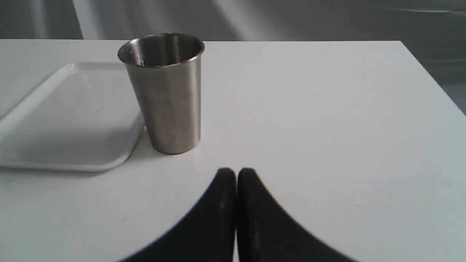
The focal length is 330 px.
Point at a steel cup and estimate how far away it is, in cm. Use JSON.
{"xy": [165, 90], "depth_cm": 32.9}
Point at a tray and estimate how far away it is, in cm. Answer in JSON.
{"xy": [68, 120], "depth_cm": 44.5}
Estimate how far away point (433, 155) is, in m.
0.391
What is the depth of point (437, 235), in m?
0.298
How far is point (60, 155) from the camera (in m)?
0.383
